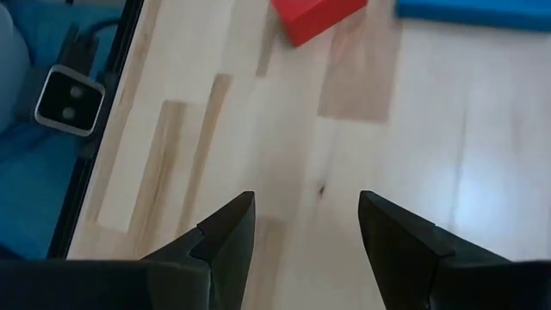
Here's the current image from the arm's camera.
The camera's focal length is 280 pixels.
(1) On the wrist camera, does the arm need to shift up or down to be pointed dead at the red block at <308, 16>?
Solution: up
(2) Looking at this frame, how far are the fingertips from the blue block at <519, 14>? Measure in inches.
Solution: 6
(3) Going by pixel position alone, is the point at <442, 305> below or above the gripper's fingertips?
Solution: below
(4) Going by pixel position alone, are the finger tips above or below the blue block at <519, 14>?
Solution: below
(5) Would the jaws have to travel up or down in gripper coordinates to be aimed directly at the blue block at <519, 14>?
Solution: up
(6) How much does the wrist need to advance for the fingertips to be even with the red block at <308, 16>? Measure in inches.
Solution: 4
